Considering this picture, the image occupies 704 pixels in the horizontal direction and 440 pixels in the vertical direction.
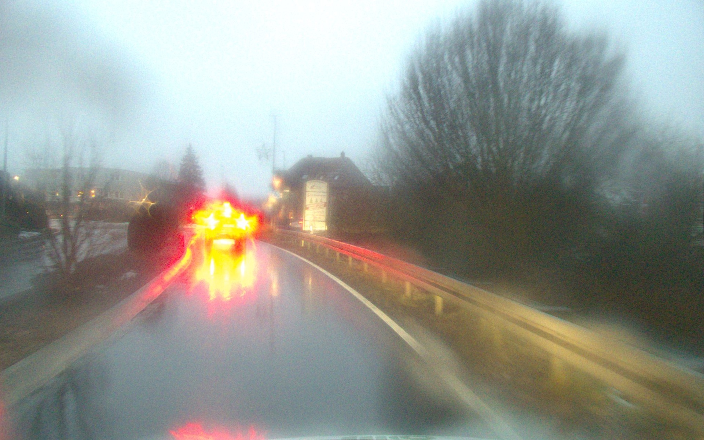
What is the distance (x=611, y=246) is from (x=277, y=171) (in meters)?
25.9

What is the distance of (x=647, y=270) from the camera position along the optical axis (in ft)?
60.6

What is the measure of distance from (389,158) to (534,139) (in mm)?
4243

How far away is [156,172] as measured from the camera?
25.0 meters

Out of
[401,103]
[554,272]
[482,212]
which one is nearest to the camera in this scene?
[482,212]

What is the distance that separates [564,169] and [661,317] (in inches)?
255

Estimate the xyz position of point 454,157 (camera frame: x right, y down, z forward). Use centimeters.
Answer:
(229, -134, 1405)

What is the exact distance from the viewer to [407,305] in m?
10.6

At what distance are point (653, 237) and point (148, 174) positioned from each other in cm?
1922

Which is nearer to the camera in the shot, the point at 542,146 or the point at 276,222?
the point at 542,146

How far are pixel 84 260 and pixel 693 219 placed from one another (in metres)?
15.9

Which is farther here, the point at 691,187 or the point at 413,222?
the point at 413,222

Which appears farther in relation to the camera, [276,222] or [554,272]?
[276,222]

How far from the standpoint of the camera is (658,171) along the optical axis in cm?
1969

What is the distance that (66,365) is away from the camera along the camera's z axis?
590cm

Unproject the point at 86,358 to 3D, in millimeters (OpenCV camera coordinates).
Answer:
(-2949, 1478, 6444)

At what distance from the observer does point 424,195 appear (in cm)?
1474

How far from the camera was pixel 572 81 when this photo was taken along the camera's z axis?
43.9 feet

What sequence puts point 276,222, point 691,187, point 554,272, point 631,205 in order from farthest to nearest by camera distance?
point 276,222 > point 631,205 > point 554,272 > point 691,187

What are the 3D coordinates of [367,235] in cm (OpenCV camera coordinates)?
(37, 73, 2344)

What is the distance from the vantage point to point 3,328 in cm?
688

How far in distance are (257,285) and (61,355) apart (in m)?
36.4

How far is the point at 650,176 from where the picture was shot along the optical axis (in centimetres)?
2203
